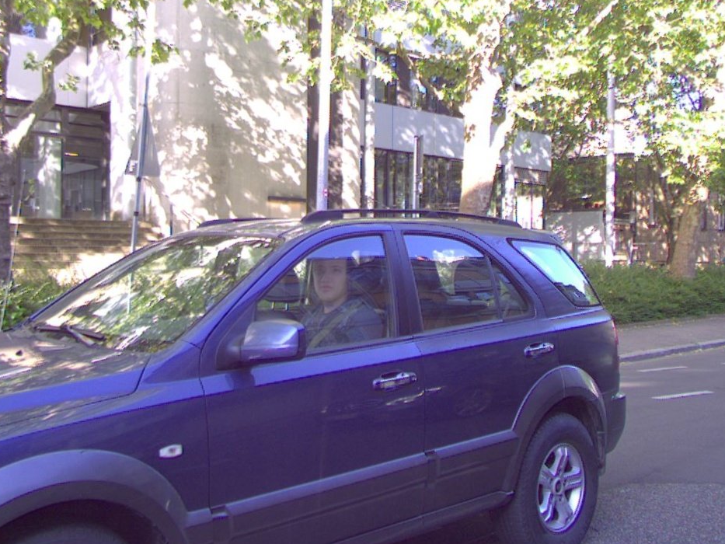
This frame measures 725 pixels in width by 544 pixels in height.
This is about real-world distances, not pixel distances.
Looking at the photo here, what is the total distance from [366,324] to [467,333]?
49 centimetres

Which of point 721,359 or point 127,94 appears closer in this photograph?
point 721,359

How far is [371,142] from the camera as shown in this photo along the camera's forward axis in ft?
96.7

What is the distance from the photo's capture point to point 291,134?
20593 millimetres

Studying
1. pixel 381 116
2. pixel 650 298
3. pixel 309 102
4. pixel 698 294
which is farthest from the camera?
pixel 381 116

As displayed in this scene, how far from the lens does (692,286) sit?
1924cm

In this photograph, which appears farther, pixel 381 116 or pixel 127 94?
pixel 381 116

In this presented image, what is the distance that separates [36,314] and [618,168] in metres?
42.7

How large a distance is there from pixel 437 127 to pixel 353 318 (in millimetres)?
29320

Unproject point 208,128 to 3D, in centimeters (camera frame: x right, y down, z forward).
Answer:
(-384, -343, 1885)

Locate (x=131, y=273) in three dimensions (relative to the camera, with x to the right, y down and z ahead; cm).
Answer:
(-108, 1, 352)

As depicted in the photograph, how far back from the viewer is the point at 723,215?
194 feet

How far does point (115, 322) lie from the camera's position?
2.92m

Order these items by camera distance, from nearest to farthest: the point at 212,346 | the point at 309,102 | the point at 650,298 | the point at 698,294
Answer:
the point at 212,346 → the point at 650,298 → the point at 698,294 → the point at 309,102

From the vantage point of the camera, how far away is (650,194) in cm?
5069

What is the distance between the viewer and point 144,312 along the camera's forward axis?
3022mm

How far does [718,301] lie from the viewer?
2002 cm

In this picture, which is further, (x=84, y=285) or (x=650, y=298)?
(x=650, y=298)

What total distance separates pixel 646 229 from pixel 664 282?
109 ft

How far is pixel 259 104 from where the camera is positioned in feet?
65.1

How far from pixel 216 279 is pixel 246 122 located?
17.1 metres

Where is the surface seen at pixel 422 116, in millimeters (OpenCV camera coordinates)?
(2362, -6107, 31483)

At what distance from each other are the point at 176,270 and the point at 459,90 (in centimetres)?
1128
